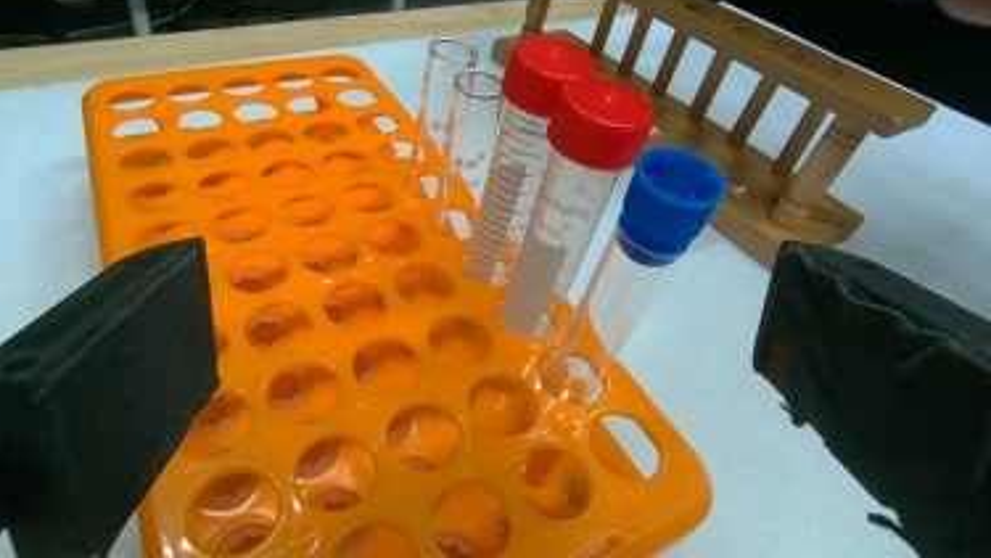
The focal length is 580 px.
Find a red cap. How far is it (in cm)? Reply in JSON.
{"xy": [603, 117], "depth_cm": 11.6}
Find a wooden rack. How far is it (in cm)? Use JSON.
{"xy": [778, 207], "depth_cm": 27.7}
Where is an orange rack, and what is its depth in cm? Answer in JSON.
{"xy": [381, 442], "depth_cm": 13.5}
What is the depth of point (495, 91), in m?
0.17
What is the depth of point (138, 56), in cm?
39.7
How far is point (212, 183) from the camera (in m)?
0.21
